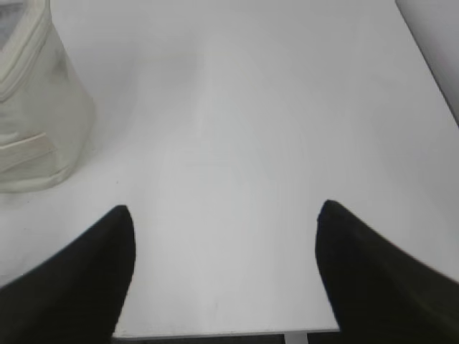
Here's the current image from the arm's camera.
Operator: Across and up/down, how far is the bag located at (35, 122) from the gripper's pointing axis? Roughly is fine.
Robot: 162 millimeters left, then 25 millimeters down
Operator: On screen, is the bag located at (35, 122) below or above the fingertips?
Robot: above
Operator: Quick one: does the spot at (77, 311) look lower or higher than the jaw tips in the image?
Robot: lower
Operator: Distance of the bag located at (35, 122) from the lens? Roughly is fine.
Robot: 306 millimeters
